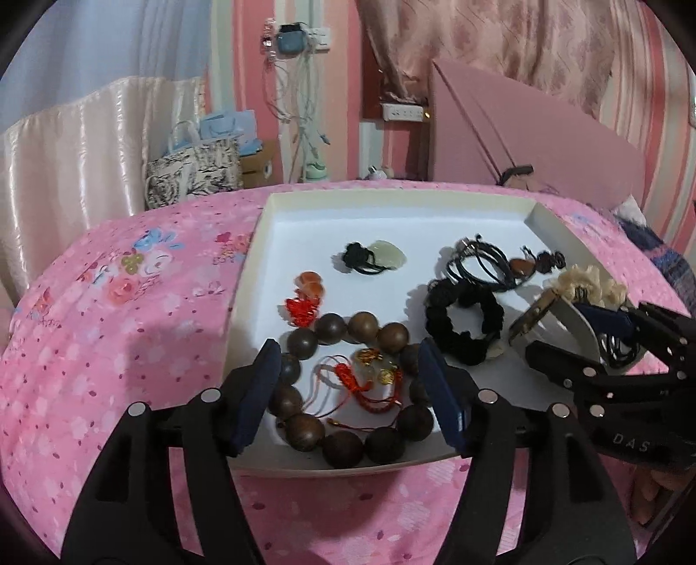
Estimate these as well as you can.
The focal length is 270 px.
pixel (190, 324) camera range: 0.168 m
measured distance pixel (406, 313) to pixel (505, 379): 0.082 m
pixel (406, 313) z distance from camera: 0.181 m
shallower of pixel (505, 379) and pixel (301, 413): Pixel (301, 413)
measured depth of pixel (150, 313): 0.169 m
